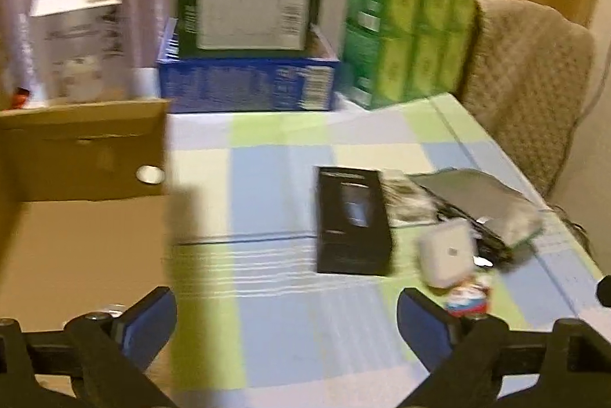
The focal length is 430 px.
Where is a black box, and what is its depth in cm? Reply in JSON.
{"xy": [352, 222], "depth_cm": 44.2}
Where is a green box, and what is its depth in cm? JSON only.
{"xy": [245, 7], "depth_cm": 57.2}
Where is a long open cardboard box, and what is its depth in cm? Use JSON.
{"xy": [27, 228], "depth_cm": 43.9}
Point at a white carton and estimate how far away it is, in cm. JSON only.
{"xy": [79, 42], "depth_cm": 56.1}
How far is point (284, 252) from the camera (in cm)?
46.3
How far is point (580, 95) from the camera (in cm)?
92.4
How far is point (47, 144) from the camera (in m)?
0.432
